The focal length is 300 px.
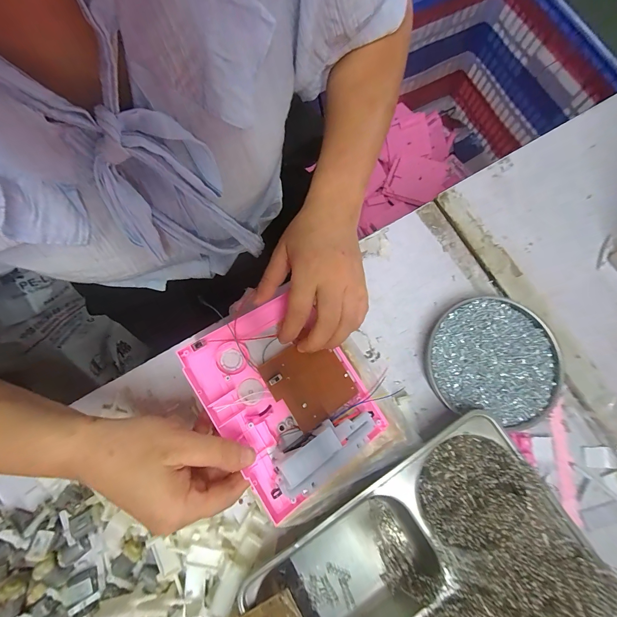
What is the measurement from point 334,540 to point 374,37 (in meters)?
0.491

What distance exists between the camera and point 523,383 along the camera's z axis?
312mm

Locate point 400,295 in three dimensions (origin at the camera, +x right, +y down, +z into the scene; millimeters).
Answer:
(108, -15, 356)

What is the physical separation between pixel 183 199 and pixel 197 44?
0.102 metres

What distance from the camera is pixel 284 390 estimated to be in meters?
0.276

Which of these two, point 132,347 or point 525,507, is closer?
point 525,507

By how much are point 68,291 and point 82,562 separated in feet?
2.359

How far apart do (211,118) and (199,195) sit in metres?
0.054

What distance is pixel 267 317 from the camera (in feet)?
0.978

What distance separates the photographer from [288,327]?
271mm

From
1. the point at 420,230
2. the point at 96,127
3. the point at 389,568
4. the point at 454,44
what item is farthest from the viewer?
the point at 454,44

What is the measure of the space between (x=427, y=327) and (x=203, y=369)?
24.3cm

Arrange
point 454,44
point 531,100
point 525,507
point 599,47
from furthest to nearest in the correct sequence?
point 454,44
point 531,100
point 599,47
point 525,507

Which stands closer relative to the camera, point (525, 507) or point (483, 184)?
point (525, 507)

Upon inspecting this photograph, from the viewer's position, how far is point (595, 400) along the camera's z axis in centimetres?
32.6

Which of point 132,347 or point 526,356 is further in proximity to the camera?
point 132,347

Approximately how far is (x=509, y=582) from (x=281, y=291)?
312mm

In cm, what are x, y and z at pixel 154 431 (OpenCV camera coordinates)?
(-11.0, 8.7, 21.7)

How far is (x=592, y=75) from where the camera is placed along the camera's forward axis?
75.7 cm

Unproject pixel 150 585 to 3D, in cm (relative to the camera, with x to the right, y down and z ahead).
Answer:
(-14.5, 25.5, 27.9)

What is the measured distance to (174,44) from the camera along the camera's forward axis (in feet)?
0.564

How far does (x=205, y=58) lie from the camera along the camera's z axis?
7.38 inches

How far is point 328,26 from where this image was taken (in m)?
0.261
